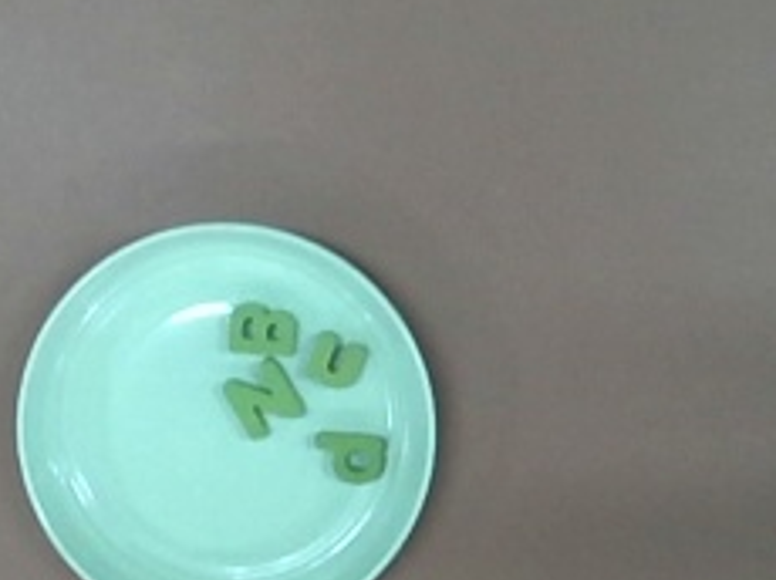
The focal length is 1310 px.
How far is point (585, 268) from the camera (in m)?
0.63
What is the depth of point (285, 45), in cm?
62.0
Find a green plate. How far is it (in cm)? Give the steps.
Position in the image: (231, 514)
Edge pixels: (18, 429), (433, 429)
Apparent size = 433 - 18 = 415 px
True size ≈ 19.8 cm
Distance = focal length × true size / apparent size = 1310 × 19.8 / 415 = 62.5 cm
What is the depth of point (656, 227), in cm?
62.3
